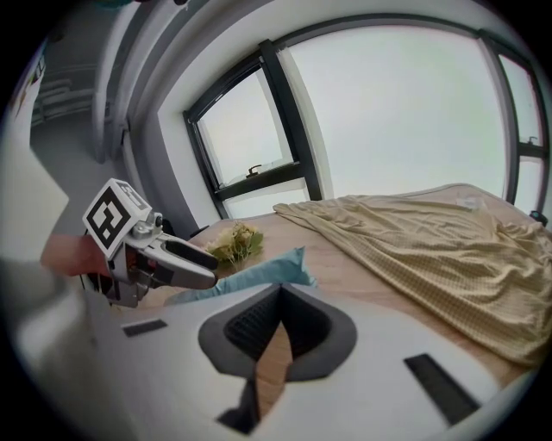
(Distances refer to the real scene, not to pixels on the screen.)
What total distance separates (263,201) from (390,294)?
3.255ft

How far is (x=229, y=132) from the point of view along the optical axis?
2.946 ft

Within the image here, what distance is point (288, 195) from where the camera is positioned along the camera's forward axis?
93.9 cm

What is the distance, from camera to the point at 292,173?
0.814 meters

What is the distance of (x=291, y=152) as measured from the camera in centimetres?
73.3

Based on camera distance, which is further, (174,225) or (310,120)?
(174,225)

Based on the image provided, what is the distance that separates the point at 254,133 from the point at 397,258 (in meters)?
1.030

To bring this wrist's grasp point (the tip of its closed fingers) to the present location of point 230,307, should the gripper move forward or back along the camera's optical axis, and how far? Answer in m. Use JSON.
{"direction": "back", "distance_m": 0.047}

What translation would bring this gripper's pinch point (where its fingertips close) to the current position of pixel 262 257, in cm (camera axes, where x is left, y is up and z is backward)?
(3.4, -4.5, -20.9)

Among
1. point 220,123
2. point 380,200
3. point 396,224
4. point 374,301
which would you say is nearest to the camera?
point 374,301

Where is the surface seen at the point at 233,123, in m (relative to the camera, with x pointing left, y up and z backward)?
(0.355, 0.735, -0.854)

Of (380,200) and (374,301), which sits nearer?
(374,301)

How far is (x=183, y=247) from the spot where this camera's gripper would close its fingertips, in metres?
0.182

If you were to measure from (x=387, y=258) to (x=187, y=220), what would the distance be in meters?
1.308

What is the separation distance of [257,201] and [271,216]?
0.531 m

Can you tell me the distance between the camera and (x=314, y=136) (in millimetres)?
692

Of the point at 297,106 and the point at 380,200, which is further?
the point at 297,106

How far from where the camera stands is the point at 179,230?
117.6 centimetres

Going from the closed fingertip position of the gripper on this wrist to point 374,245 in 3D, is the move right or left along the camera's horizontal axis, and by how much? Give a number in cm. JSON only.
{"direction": "right", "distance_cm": 18.3}

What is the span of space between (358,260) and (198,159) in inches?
52.13

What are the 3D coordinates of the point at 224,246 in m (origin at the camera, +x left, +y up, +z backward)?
(0.137, -0.073, -0.311)

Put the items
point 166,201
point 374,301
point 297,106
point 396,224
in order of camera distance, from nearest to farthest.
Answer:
point 374,301 < point 396,224 < point 297,106 < point 166,201

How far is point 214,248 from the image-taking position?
0.310m

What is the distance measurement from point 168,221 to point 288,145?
1199mm

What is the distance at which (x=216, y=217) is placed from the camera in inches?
45.30

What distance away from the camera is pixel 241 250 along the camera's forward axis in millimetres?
330

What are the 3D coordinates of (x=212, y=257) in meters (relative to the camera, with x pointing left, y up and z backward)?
(0.117, -0.070, -0.209)
